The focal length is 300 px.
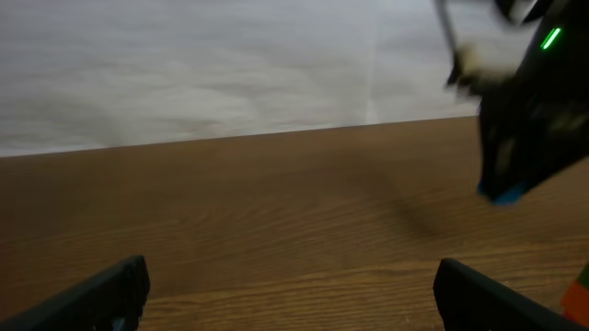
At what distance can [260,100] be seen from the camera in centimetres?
60.8

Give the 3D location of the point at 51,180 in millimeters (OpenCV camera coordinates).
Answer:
(-402, 25, 501)

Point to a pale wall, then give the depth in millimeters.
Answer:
[184, 63], 551 millimeters

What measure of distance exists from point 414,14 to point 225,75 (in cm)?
37.8

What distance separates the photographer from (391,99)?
0.644 meters

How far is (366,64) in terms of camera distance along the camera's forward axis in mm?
599

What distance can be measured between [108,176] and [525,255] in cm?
59.6

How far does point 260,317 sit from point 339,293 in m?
0.078

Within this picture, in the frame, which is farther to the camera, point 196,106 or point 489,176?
point 196,106

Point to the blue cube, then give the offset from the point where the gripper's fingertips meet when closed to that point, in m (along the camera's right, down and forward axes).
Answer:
(506, 196), offset (0.197, -0.009, 0.170)

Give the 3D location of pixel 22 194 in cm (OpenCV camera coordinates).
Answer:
(-41.9, 4.5, 46.7)

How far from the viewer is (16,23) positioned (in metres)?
0.480

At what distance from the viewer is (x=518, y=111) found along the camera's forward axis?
0.220 metres

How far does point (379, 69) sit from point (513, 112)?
417mm

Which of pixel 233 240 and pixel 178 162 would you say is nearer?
pixel 233 240

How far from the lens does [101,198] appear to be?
1.477 ft

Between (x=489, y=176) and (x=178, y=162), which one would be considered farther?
(x=178, y=162)

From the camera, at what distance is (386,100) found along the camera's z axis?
643mm

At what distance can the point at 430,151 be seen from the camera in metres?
0.538
